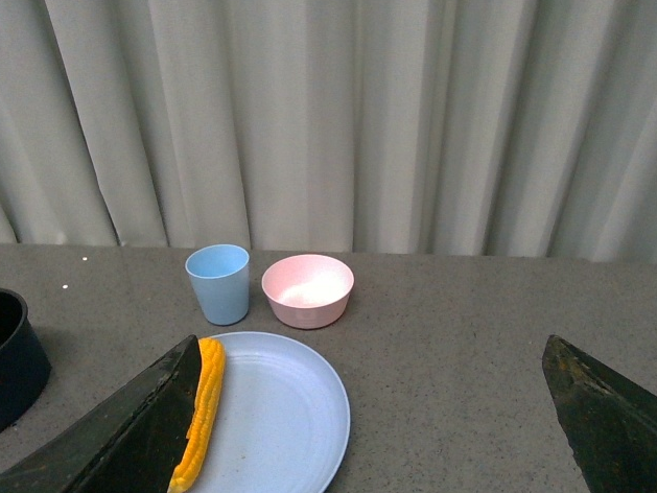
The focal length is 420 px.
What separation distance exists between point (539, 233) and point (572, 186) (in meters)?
0.087

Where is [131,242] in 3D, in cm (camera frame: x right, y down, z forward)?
(-33.8, -0.6, 71.0)

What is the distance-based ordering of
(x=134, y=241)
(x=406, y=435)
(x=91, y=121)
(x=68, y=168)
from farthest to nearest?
1. (x=134, y=241)
2. (x=68, y=168)
3. (x=91, y=121)
4. (x=406, y=435)

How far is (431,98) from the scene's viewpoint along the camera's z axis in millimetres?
578

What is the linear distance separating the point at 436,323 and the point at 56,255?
61.9 cm

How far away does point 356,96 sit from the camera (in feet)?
1.944

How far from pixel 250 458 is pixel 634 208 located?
24.44 inches

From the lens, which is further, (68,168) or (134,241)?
(134,241)

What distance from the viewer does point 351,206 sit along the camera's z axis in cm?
66.9

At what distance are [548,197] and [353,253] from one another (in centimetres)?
31.2

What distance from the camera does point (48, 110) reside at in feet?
1.934

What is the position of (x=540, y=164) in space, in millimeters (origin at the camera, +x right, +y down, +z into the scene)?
(312, -121, 609)

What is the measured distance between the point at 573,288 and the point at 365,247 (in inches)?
12.58

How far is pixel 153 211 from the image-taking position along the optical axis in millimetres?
684

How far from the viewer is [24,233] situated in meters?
0.738

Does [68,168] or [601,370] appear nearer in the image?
[601,370]

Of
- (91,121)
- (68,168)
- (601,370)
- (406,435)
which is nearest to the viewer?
(601,370)

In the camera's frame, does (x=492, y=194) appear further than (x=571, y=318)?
Yes

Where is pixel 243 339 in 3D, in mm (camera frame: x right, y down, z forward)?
(-96, 107, 473)

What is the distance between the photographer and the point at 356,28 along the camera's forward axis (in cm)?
54.7

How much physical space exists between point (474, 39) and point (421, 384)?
444mm

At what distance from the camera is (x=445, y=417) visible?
1.328 feet

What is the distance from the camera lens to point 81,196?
26.25 inches
